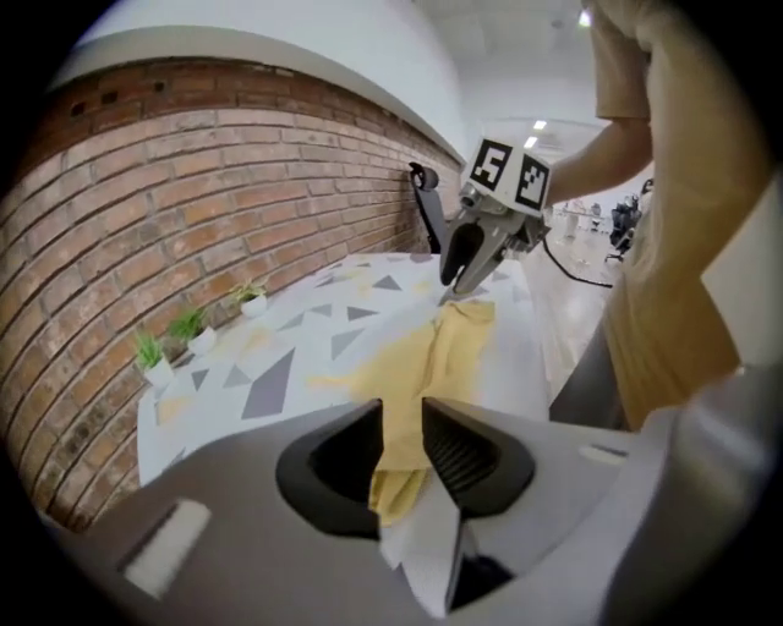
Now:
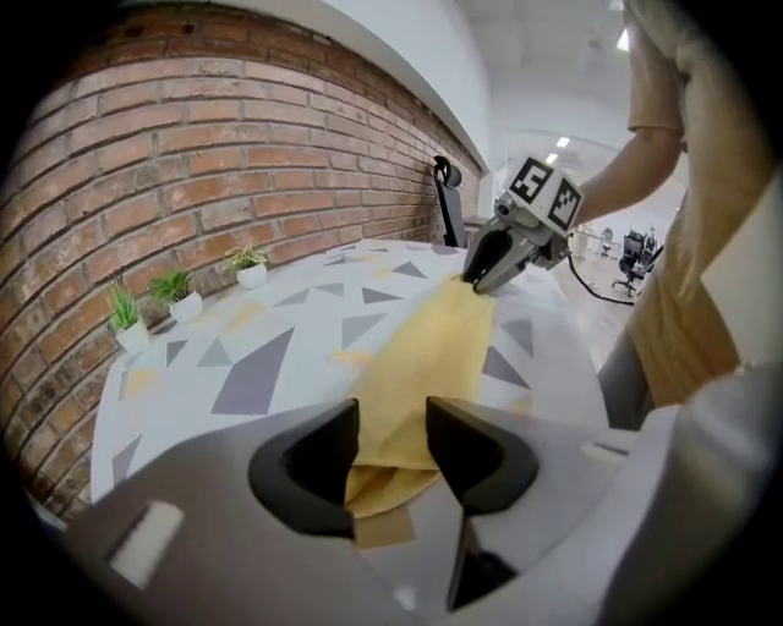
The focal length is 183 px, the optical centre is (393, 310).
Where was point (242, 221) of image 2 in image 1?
[239, 259]
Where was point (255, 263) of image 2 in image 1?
[255, 295]
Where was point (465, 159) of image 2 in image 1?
[442, 157]
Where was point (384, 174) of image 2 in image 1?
[362, 190]
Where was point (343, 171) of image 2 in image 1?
[322, 196]
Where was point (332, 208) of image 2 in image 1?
[316, 232]
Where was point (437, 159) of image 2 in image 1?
[412, 165]
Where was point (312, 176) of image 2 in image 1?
[295, 207]
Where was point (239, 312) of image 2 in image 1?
[249, 339]
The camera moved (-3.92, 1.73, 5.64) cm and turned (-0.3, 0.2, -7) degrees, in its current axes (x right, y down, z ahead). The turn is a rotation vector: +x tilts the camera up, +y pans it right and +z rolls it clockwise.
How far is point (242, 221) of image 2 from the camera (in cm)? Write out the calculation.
Match in image 1: (239, 259)
Lens distortion: too large to triangulate
Depth by eye ≈ 30.9 cm
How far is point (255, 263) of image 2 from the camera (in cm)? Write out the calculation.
Match in image 1: (255, 295)
Lens distortion: too large to triangulate
Depth by eye ≈ 30.5 cm
